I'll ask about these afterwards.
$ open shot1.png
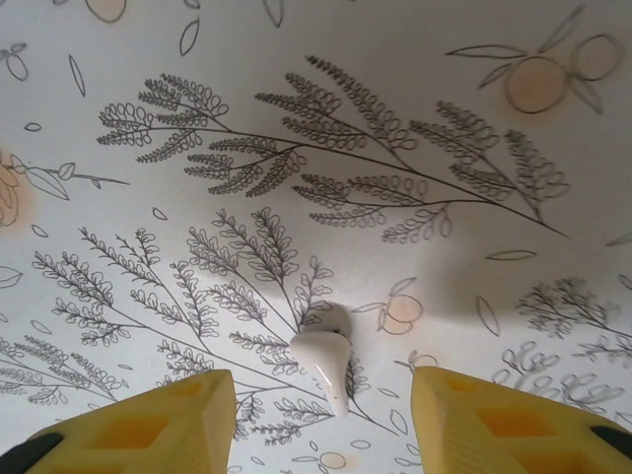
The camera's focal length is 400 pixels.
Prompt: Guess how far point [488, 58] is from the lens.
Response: 7.7 cm or so.

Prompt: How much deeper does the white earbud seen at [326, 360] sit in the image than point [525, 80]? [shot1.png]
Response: Around 3.1 cm, I think.

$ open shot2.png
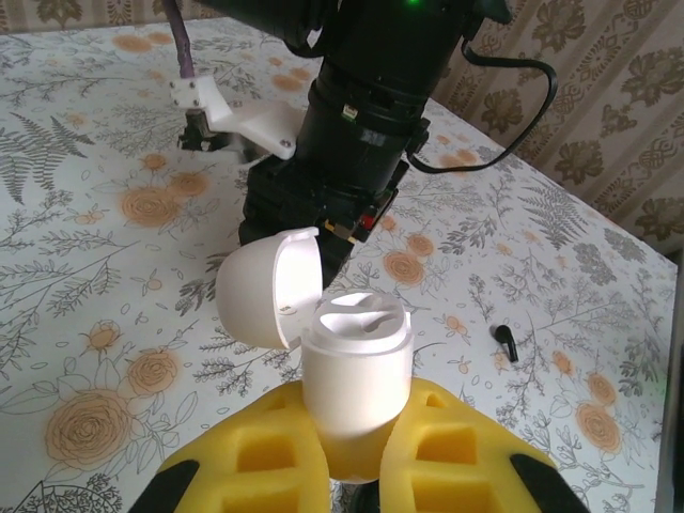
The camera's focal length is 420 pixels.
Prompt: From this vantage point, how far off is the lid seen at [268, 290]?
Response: 6.9 cm, roughly.

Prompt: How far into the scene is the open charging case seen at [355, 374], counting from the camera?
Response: 6.8 cm, roughly.

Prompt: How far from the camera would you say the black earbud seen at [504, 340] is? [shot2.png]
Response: 35.3 cm or so.

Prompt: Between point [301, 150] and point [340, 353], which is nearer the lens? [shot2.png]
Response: Point [340, 353] is closest.

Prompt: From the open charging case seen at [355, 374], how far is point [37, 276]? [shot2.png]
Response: Best guess: 28.0 cm.

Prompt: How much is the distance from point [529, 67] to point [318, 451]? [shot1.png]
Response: Estimated: 13.0 cm.

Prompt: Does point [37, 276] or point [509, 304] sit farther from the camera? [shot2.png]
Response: point [509, 304]

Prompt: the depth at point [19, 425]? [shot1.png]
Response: 15.4 cm, roughly.

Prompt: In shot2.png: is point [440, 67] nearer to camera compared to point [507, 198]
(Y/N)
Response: Y

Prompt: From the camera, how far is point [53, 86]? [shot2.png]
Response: Estimated at 38.7 cm.

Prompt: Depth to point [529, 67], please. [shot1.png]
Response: The camera is 7.7 cm from point [529, 67].

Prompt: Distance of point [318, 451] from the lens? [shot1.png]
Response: Point [318, 451] sits about 13.7 cm away.

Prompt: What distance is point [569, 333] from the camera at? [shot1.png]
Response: The camera is 10.2 cm from point [569, 333].

